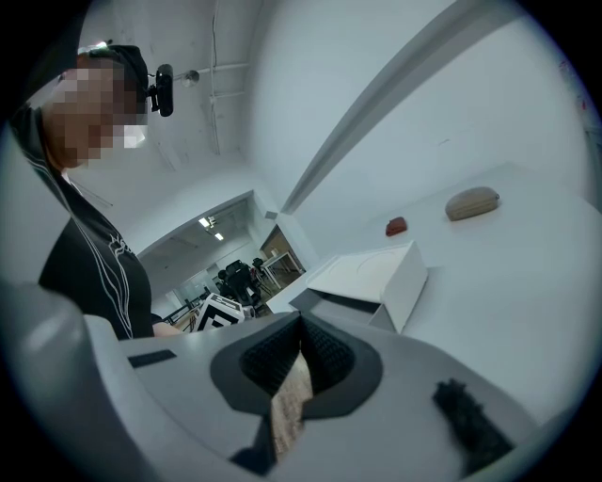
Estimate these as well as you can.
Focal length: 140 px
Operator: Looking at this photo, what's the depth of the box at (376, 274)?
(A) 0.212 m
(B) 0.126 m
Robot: (A) 0.212 m
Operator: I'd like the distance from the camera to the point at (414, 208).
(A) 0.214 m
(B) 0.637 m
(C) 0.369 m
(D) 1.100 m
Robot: (B) 0.637 m
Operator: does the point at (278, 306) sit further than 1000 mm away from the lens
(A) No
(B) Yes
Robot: (A) No
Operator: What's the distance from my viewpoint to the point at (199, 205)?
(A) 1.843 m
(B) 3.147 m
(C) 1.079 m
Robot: (A) 1.843 m
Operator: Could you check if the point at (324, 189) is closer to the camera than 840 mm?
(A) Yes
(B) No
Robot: (B) No
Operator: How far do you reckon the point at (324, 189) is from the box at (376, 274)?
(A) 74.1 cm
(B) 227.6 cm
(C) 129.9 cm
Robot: (C) 129.9 cm
